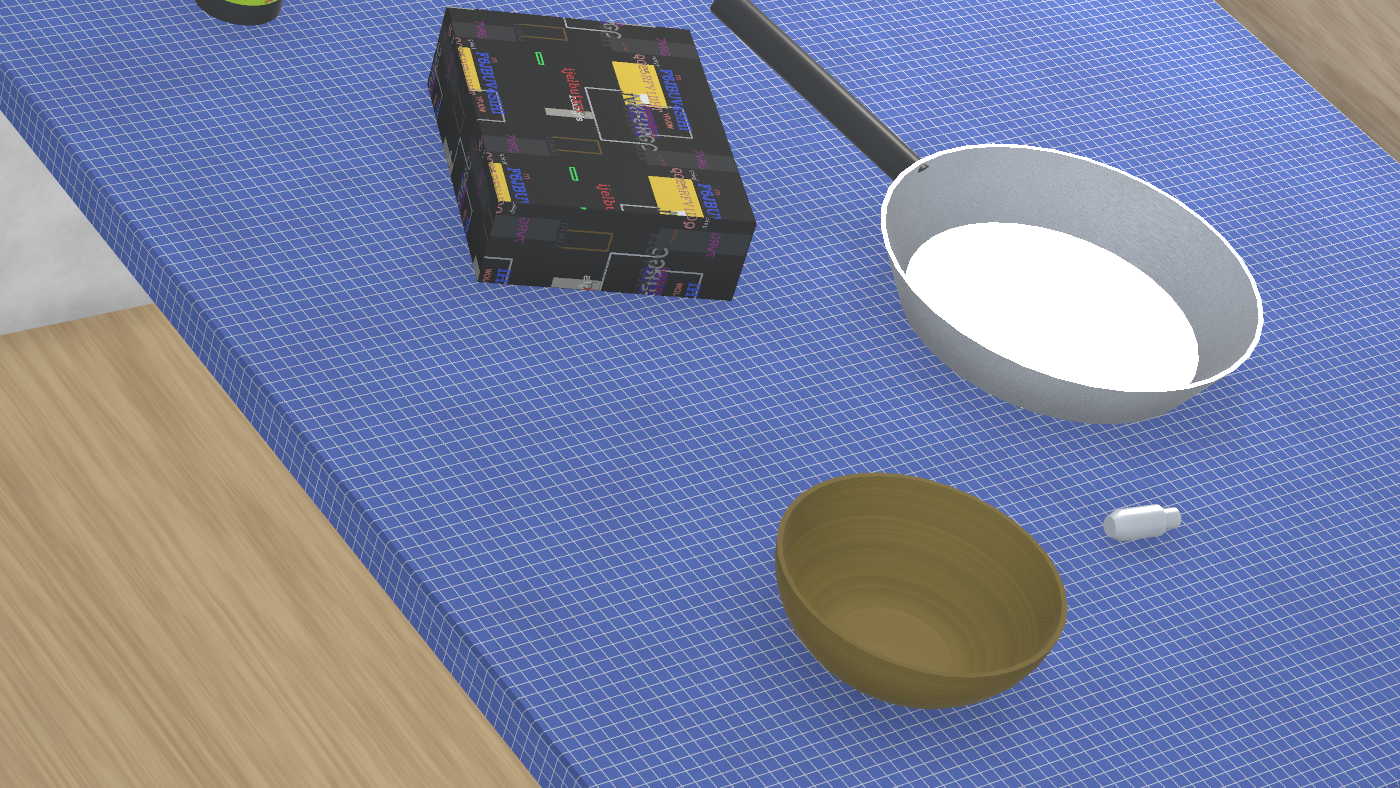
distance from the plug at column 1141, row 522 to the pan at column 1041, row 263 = 0.25 m.
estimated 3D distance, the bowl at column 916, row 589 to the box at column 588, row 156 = 0.34 m.
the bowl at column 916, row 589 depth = 2.09 m.
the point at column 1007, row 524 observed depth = 2.07 m.
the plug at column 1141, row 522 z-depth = 2.17 m.
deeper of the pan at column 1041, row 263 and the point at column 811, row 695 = The pan at column 1041, row 263.
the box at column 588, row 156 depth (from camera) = 2.24 m.
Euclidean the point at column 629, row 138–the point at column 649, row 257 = 0.08 m.
